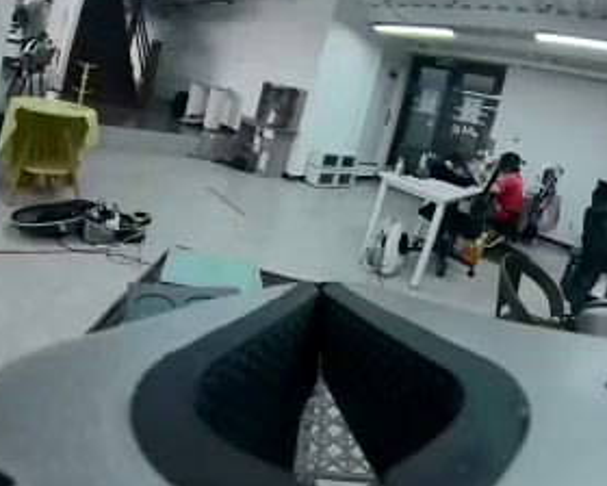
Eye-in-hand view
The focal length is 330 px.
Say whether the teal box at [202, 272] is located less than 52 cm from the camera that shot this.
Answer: no
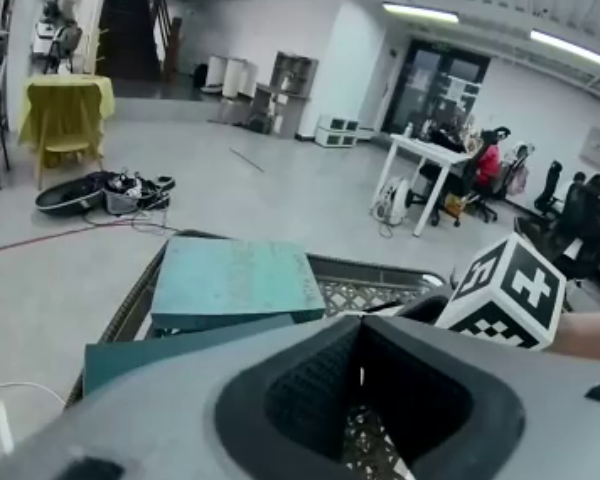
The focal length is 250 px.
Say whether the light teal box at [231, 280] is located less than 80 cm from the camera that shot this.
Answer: yes
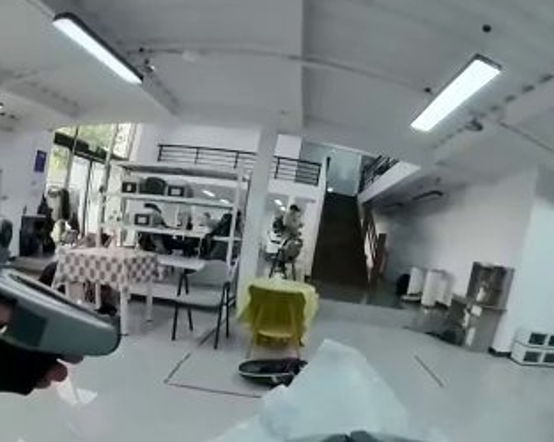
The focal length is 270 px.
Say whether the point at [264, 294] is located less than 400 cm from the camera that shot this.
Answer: yes
